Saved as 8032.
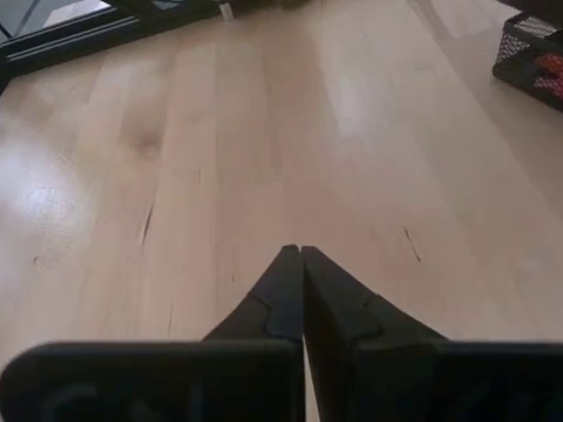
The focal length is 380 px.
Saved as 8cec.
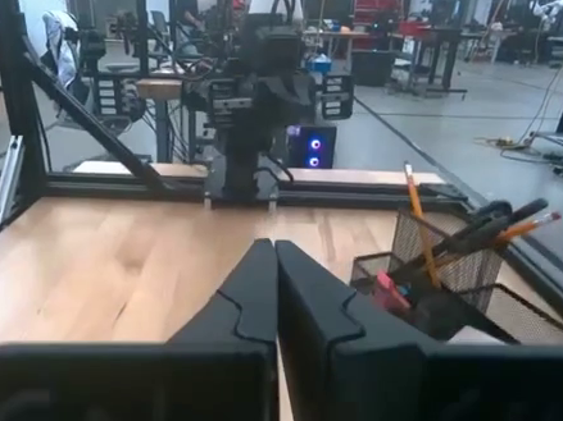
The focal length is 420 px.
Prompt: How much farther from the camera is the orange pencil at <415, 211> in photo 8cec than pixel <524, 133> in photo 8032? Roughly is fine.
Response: 25 cm

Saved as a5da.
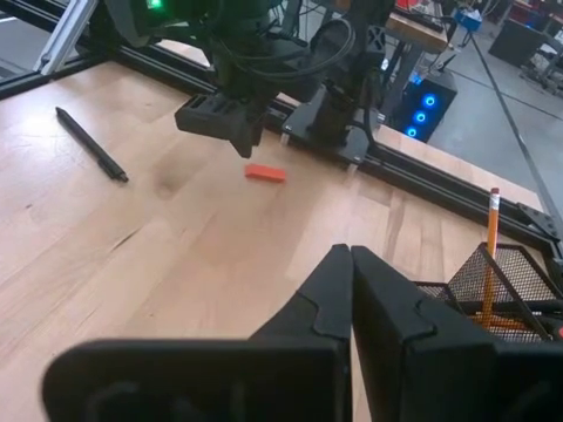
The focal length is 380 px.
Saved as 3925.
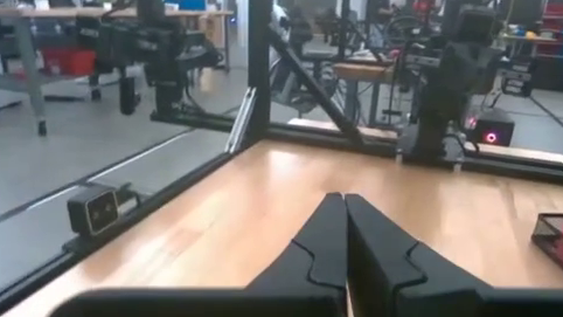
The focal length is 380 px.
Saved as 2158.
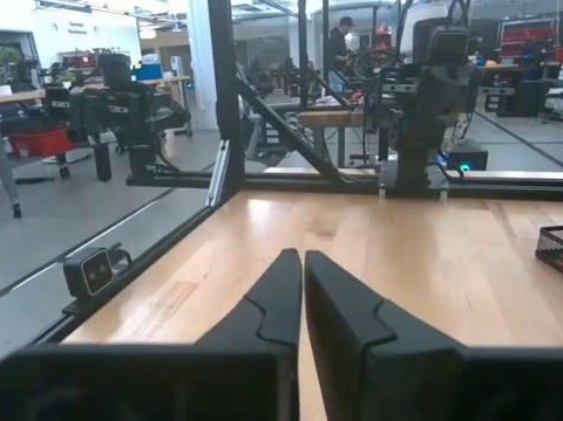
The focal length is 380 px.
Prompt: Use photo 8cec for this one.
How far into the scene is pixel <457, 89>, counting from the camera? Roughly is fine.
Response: approximately 533 cm

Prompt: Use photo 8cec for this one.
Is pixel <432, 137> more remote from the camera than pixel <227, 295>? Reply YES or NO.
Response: YES

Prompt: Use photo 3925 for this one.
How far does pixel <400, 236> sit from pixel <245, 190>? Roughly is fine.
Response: approximately 53 cm

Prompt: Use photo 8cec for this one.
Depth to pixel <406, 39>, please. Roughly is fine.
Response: approximately 506 cm

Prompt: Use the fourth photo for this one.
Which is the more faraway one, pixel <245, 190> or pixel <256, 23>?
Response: pixel <256, 23>

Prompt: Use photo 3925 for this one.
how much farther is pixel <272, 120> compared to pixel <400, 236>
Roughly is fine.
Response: approximately 79 cm

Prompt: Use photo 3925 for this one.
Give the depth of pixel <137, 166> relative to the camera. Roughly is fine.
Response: approximately 278 cm

